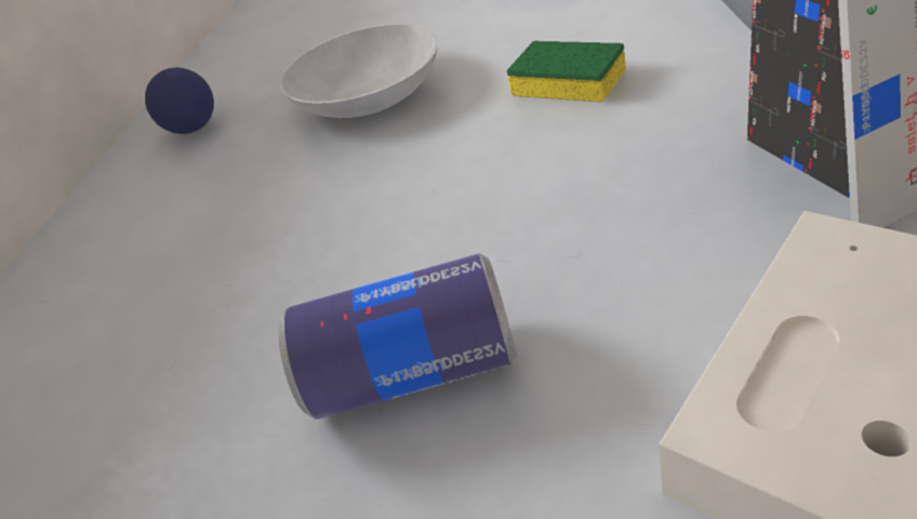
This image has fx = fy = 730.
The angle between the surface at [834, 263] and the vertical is 90 deg.
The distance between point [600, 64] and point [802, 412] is 38.3 cm.
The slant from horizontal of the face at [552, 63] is 0 deg.
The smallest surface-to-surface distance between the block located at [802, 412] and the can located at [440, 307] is 9.7 cm.
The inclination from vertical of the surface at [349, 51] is 37 deg.
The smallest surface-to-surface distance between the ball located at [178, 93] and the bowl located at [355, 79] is 8.0 cm.
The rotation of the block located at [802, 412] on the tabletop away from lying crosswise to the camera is 52 deg.
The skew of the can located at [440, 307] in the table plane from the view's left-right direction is 10 deg.
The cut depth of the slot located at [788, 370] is 0.4 cm.
